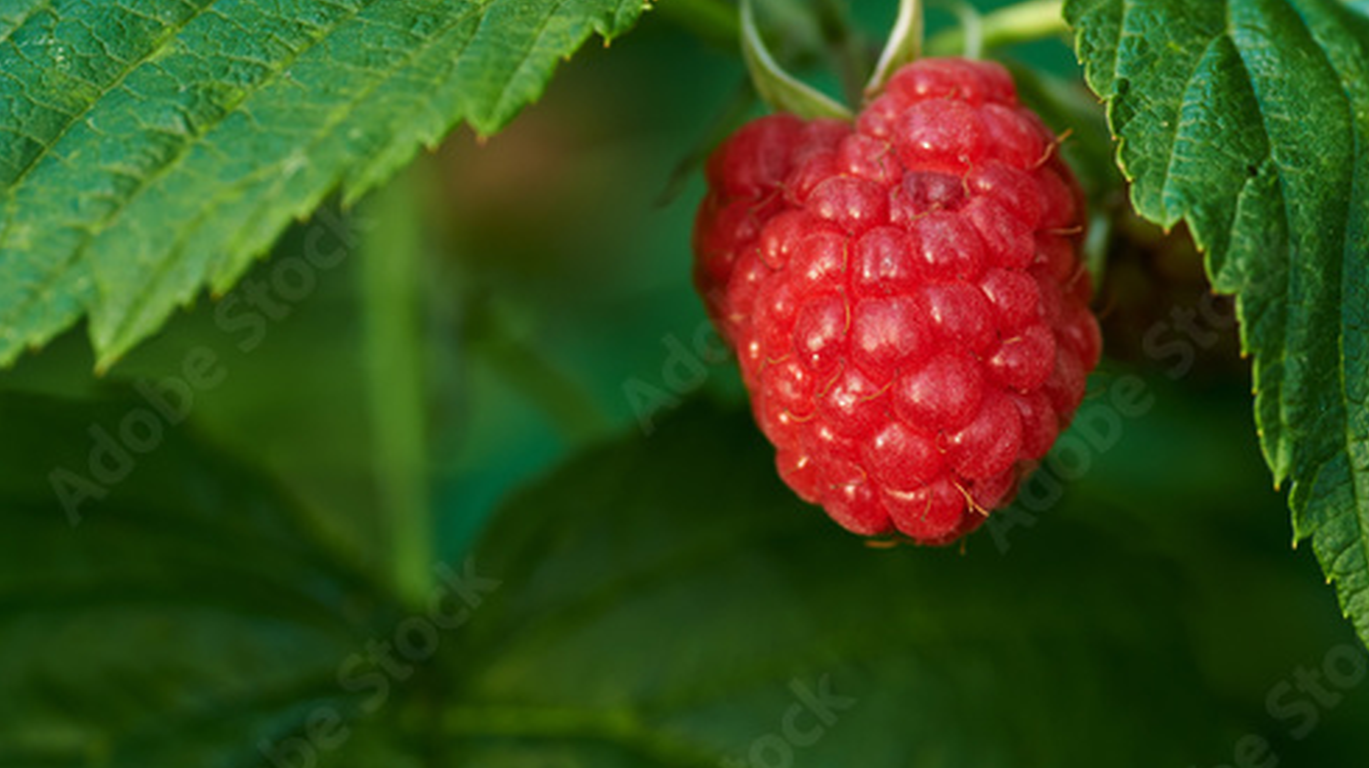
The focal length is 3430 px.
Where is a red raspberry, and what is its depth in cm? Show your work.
Location: (901, 294)
Edge pixels: (889, 82), (928, 540)
Span in the image = √((928 - 889)² + (540 - 82)²) = 460 px
Physical span ≈ 1.9 cm
Depth = focal length × physical span / span in the image = 3430 × 1.9 / 460 = 14.2 cm
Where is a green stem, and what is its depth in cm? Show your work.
Location: (400, 384)
Edge pixels: (395, 177), (412, 601)
Span in the image = √((412 - 395)² + (601 - 177)²) = 424 px
Physical span ≈ 2.5 cm
Depth = focal length × physical span / span in the image = 3430 × 2.5 / 424 = 20.2 cm
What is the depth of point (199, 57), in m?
0.146
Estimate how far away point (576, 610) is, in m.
0.174
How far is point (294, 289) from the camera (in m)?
0.226
